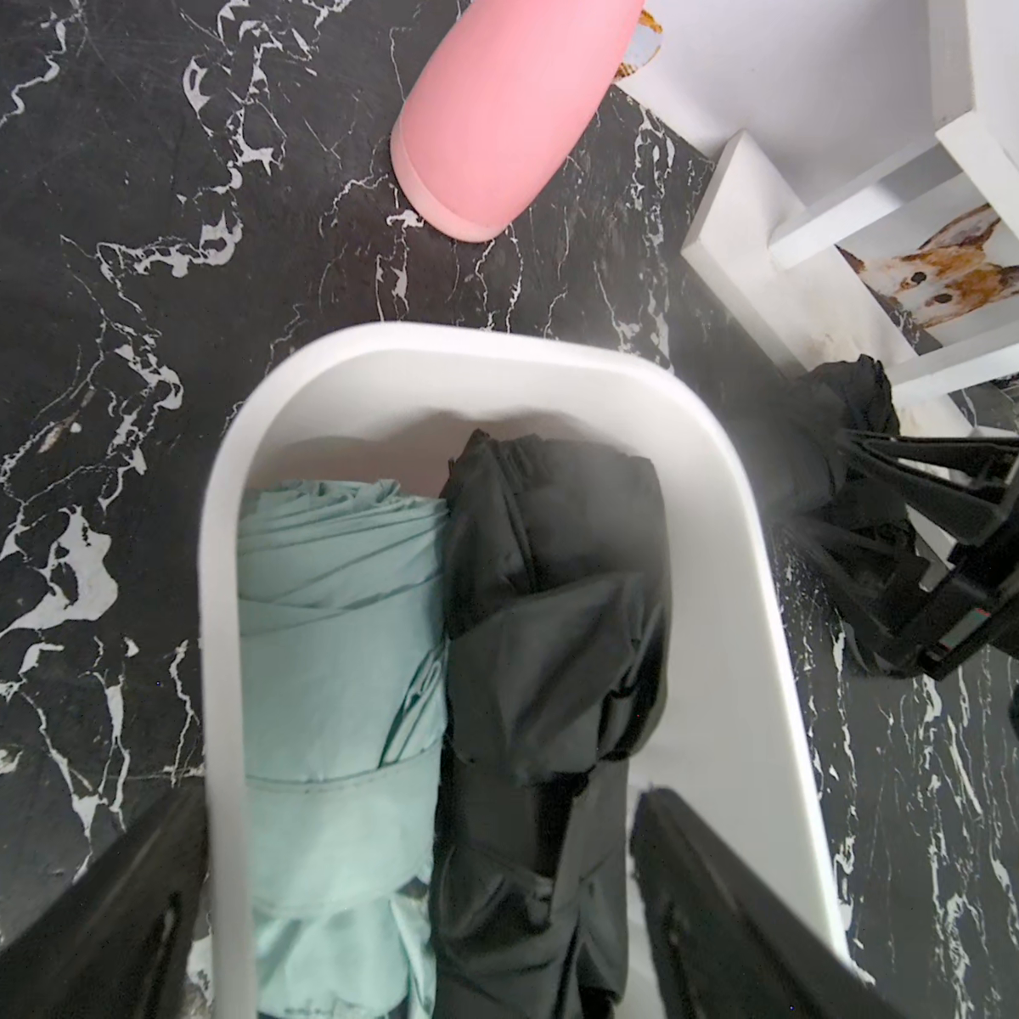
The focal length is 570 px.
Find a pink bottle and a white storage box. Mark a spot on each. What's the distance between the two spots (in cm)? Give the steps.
Pink bottle: at (519, 72), depth ≈ 24.2 cm
White storage box: at (377, 401), depth ≈ 14.5 cm
Offset in the image plane ≈ 15.5 cm
Depth offset = 24.2 - 14.5 = 9.7 cm
Straight-line distance = √(offset in the image plane² + depth offset²) = √(15.5² + 9.7²) = 18.3 cm
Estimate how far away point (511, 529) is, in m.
0.147
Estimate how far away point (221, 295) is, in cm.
25.2
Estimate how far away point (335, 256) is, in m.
0.282
